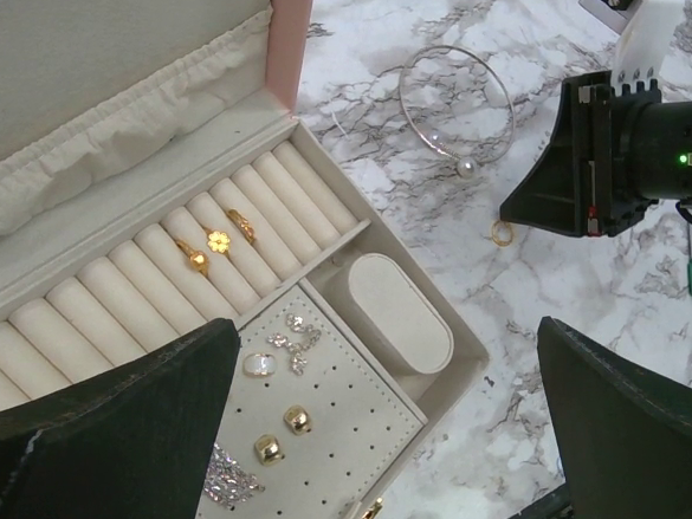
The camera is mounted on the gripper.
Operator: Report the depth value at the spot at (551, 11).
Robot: It's about 48.6 centimetres away.
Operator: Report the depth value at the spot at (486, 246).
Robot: It's about 39.1 centimetres away.
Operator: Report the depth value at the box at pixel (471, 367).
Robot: It's about 26.9 centimetres away.
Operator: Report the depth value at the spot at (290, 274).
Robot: It's about 26.2 centimetres away.
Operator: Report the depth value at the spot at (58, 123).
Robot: It's about 19.2 centimetres away.
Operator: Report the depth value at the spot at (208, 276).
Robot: It's about 25.0 centimetres away.
